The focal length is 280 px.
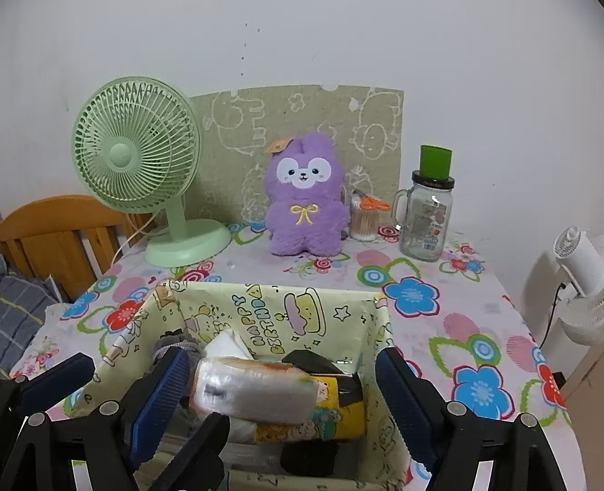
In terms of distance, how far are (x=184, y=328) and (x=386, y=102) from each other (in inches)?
19.77

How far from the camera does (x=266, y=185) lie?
1.598ft

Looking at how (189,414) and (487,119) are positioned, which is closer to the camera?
(189,414)

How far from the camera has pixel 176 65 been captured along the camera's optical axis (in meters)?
0.450

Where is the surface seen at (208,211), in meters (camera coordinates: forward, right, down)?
(0.601, -0.208, -0.080)

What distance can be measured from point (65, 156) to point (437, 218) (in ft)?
2.918

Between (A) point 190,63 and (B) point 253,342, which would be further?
(A) point 190,63

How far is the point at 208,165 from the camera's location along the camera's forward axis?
21.77 inches

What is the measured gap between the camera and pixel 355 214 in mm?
494

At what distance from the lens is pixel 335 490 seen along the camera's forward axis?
3.40 inches

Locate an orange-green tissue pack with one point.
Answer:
(252, 390)

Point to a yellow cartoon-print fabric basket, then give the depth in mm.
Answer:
(383,328), 182 mm

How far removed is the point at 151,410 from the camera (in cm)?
6.7

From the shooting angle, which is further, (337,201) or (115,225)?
(115,225)

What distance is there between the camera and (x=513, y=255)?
22.45 inches

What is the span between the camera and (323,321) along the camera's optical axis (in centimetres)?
22.4

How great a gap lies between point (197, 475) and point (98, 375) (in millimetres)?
124

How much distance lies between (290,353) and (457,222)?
510 mm

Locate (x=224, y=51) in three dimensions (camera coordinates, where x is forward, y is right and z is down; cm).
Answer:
(43.8, -14.0, -38.8)
